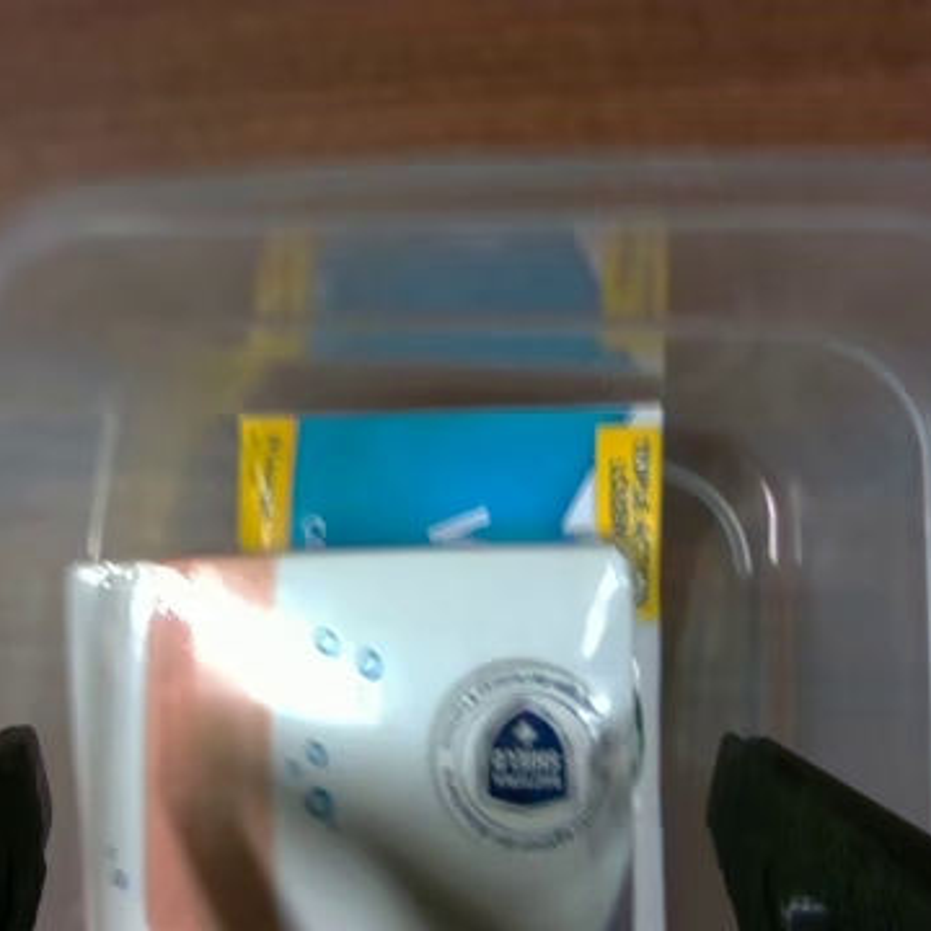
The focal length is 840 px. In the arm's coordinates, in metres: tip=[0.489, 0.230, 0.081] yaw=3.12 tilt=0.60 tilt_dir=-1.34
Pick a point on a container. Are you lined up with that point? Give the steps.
Container: at (901, 337)
Where the gripper would land if it went straight down: (414, 752)
Gap right in the picture ≈ 0.091 m
Gap up in the picture ≈ 0.074 m
Picture right, in the arm's axes = (cos(yaw), sin(yaw)) = (cos(3.12), sin(3.12)) = (-1.000, 0.022)
Picture up, in the arm's axes = (-sin(yaw), cos(yaw)) = (-0.022, -1.000)
Move = gap right × picture right + gap up × picture up = 0.091 × (-1.000, 0.022) + 0.074 × (-0.022, -1.000) = (-0.093, -0.072) m
Target = tip + move = (0.489, 0.230) + (-0.093, -0.072) = (0.396, 0.158) m
Distance to move = √((-0.093)² + (-0.072)²) = 0.118 m
Lined up (within 0.02 m)? 0.118 ≥ 0.02, so no
